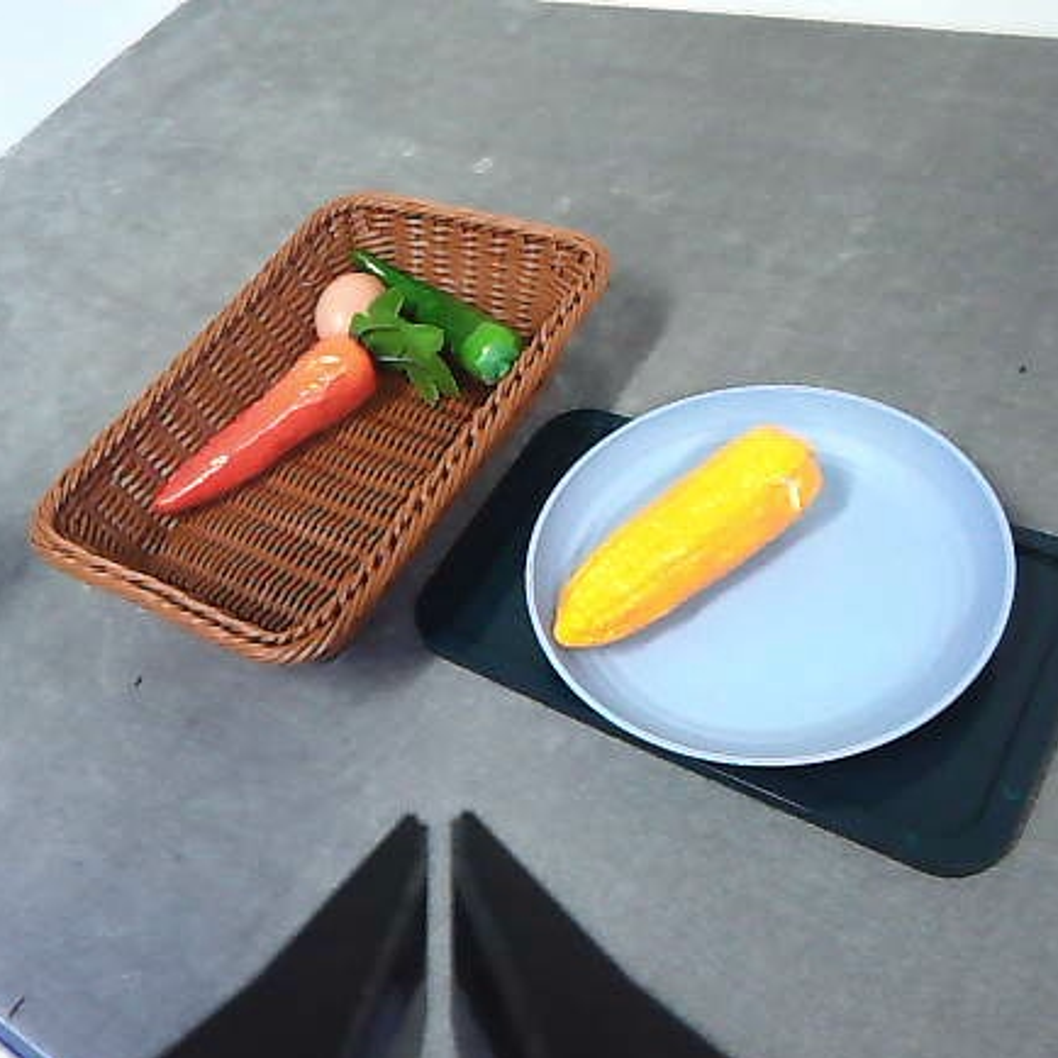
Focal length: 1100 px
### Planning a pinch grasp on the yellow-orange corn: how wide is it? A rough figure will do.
44 mm.

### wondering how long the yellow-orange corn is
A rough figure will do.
135 mm.

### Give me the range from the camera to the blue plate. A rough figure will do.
458 mm.

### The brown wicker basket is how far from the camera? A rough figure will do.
563 mm.

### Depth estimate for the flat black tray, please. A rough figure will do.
405 mm.

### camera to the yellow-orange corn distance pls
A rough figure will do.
461 mm.

